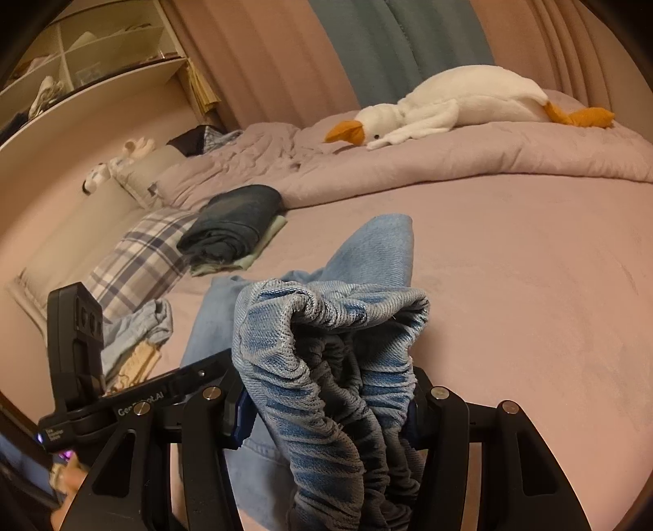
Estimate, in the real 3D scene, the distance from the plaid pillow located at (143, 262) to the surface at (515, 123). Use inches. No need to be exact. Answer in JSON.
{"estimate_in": 40}

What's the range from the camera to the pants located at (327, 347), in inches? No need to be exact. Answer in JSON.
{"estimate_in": 3}

